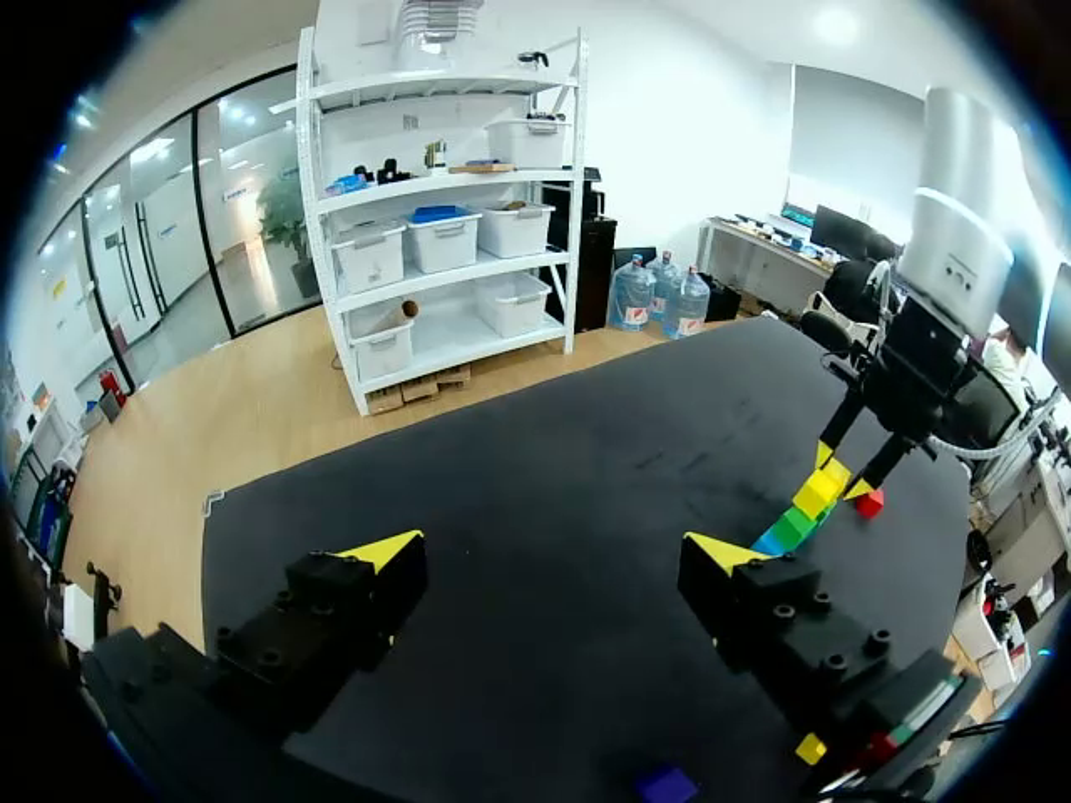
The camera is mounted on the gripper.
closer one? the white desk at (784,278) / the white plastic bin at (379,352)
The white plastic bin
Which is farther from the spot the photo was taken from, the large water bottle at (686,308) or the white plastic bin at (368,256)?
The large water bottle
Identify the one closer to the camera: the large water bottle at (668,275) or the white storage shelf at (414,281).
The white storage shelf
